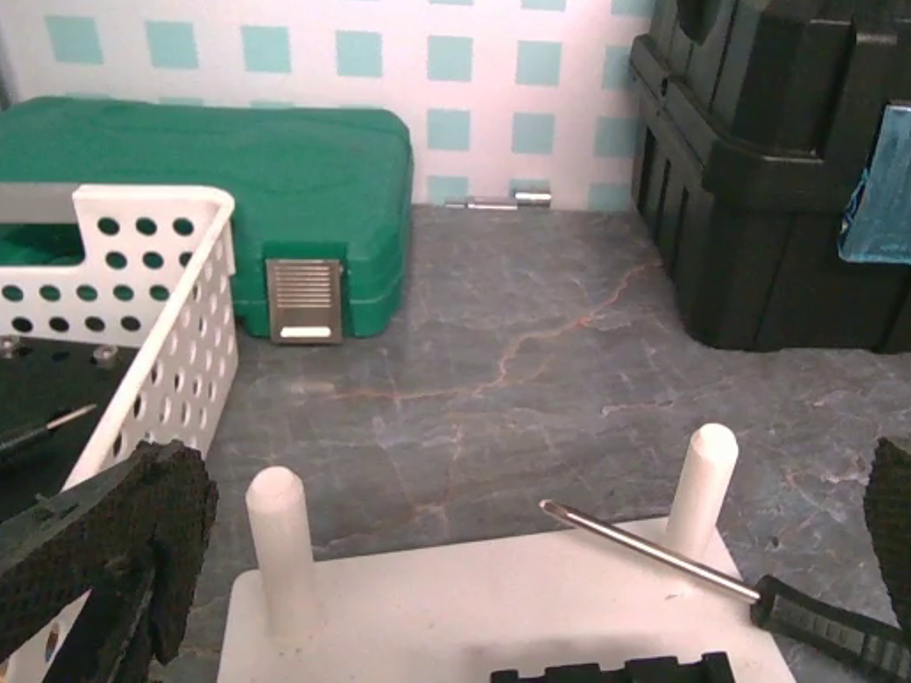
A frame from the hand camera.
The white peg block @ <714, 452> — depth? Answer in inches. 8.3in
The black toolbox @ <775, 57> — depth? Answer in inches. 11.4in
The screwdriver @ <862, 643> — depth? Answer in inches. 8.6in
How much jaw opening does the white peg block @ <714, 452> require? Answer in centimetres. 1.5cm
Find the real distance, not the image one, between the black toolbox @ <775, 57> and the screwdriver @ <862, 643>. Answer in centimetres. 22.1cm
